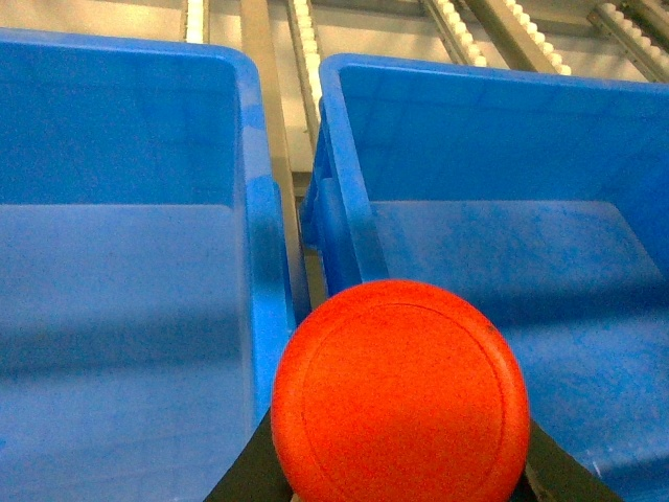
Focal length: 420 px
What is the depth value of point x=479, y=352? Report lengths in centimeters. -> I'd estimate 6.3 cm.
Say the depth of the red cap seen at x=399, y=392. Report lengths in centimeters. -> Estimated at 6.5 cm.
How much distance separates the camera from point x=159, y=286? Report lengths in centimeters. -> Close to 35.5 cm.
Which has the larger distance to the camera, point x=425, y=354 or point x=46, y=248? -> point x=46, y=248
